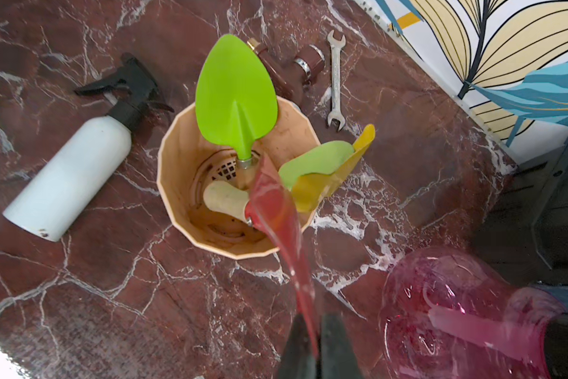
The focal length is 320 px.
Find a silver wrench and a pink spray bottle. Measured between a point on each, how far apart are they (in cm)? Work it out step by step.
Silver wrench: at (335, 80), depth ≈ 46.1 cm
Pink spray bottle: at (459, 330), depth ≈ 29.5 cm
Difference in the image plane ≈ 26.6 cm
Depth difference = 46.1 − 29.5 = 16.6 cm
Total distance = √(difference in the image plane² + depth difference²) = √(26.6² + 16.6²) = 31.4 cm
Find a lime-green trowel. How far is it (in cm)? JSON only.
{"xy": [236, 97], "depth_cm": 28.0}
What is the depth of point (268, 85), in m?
0.281
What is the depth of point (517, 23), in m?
0.428
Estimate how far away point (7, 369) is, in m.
0.278
